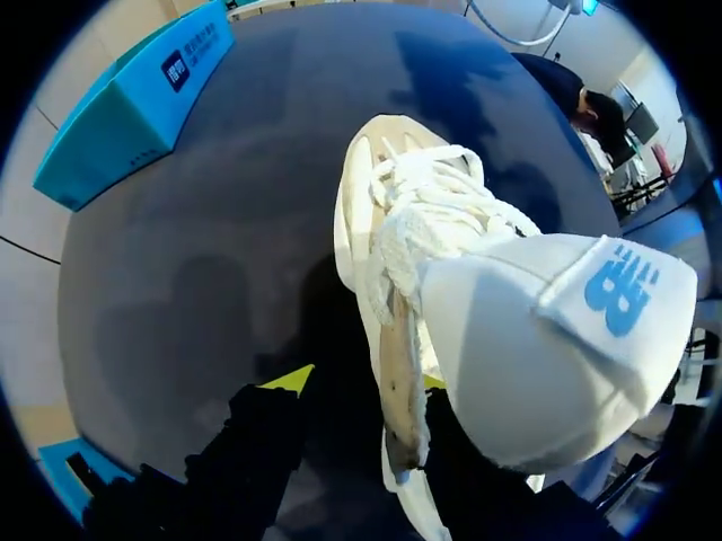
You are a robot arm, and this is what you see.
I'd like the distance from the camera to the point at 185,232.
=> Approx. 6.8 inches.
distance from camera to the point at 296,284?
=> Approx. 6.6 inches.
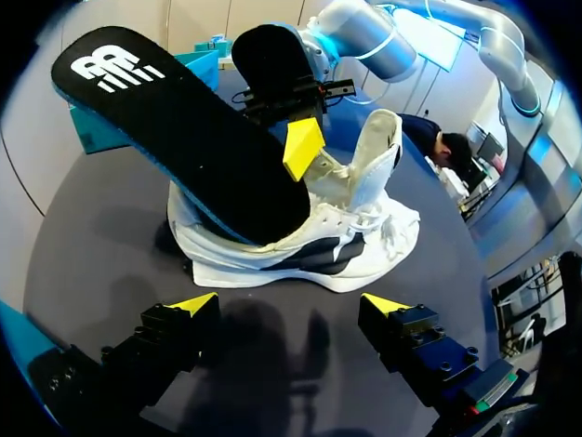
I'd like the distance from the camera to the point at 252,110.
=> Approx. 6.8 inches.
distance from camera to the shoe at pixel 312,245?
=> Approx. 5.9 inches.
